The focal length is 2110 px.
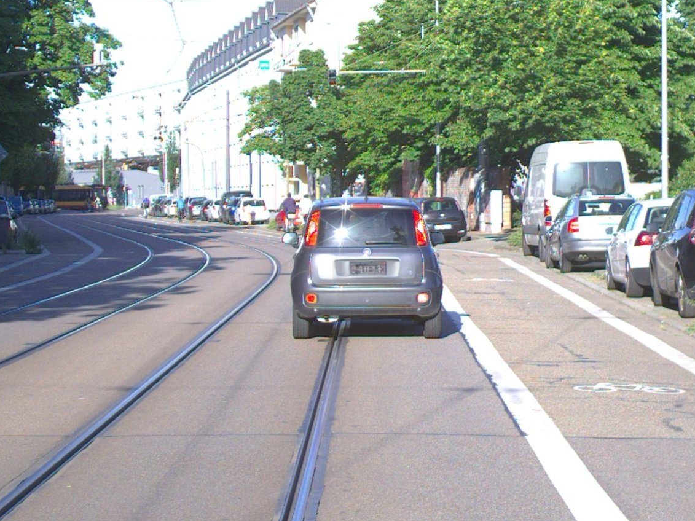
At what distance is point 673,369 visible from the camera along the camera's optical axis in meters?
19.7

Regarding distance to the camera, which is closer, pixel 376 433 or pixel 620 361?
pixel 376 433

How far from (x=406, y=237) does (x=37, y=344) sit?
4160 millimetres

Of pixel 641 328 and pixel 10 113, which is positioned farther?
pixel 10 113

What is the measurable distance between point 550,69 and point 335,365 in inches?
1333

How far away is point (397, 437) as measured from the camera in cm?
1375

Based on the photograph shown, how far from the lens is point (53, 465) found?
1251 cm

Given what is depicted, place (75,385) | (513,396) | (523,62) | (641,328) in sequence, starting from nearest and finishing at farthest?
1. (513,396)
2. (75,385)
3. (641,328)
4. (523,62)

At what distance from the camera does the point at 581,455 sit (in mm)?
12954

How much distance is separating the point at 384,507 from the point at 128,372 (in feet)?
27.6

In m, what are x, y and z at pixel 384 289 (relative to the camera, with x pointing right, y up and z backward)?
(0.38, -0.30, -21.53)

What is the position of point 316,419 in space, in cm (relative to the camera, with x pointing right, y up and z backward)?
(-21, -111, -1484)

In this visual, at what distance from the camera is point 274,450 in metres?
12.9

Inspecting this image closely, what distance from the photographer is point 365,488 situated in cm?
1137

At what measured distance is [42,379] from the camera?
18.1 meters

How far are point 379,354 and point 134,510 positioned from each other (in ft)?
33.0

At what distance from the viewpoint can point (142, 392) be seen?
16.9m

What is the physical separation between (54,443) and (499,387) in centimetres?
506

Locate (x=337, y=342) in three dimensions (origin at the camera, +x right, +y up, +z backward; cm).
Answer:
(-11, -87, -2251)

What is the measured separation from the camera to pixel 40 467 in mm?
12275

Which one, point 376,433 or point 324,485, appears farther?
point 376,433

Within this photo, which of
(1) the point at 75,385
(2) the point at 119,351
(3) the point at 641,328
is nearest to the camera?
(1) the point at 75,385

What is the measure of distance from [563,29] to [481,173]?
79.8 feet
